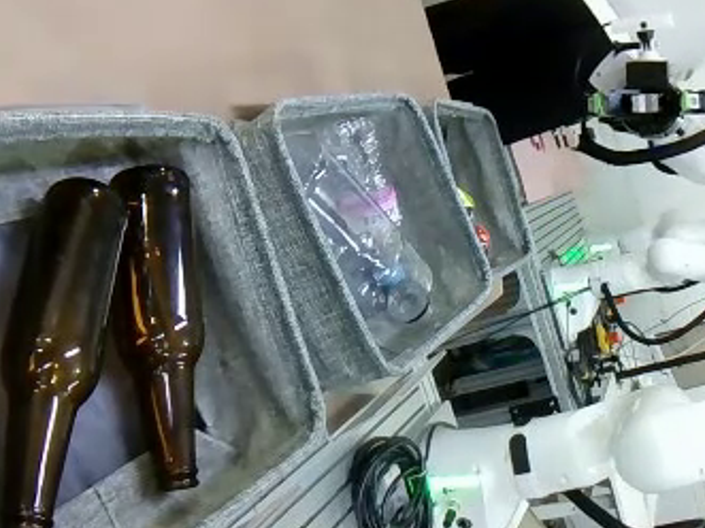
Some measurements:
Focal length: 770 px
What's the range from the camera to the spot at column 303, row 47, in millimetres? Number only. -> 801
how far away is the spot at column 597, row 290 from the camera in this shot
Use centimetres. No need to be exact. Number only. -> 220
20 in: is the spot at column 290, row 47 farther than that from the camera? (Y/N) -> Y
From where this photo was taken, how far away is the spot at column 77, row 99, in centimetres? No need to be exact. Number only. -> 49
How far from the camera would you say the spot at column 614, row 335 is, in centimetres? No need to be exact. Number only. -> 235
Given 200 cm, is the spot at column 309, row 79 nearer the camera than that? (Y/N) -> Y
